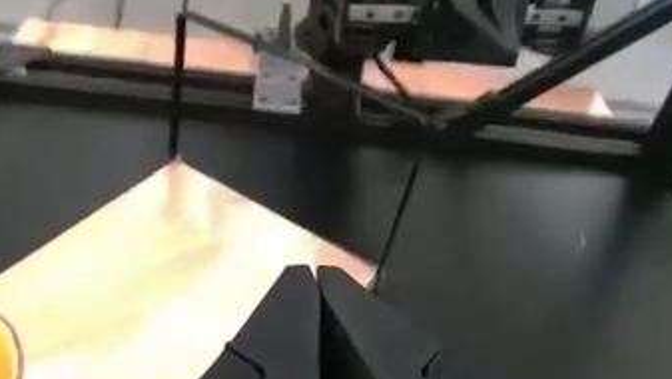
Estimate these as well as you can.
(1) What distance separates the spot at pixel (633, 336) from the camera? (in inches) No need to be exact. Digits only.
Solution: 22
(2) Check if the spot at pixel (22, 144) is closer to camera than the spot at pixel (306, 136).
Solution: Yep
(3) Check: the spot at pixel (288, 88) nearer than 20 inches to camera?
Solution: Nope
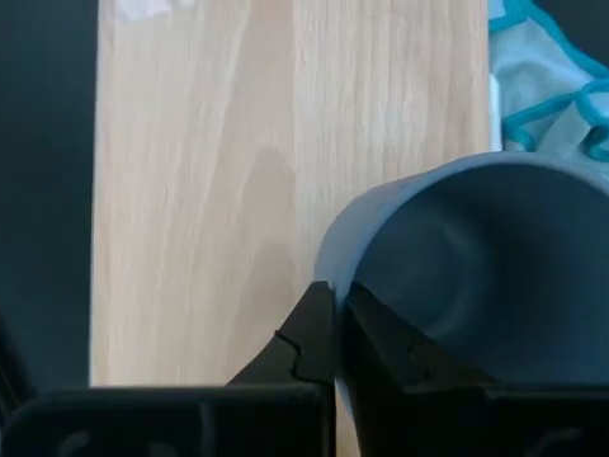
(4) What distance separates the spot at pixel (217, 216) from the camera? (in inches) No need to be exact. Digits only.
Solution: 8
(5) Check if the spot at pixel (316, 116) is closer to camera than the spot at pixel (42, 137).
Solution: Yep
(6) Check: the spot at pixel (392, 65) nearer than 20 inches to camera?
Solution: Yep
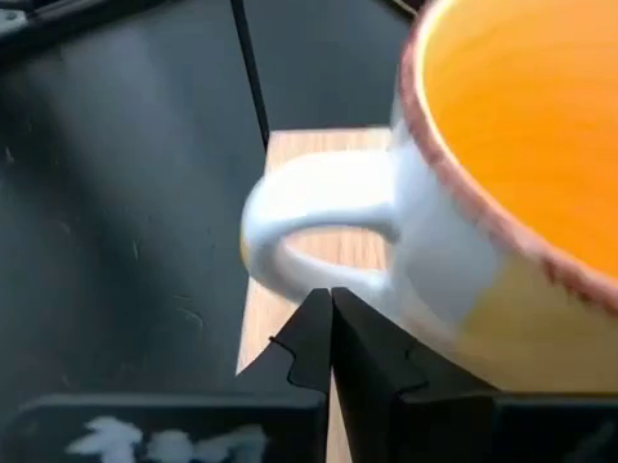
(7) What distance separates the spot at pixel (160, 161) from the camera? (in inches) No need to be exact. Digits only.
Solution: 10
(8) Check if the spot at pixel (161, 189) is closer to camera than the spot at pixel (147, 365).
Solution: Nope
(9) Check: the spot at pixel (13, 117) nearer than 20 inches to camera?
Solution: Yep
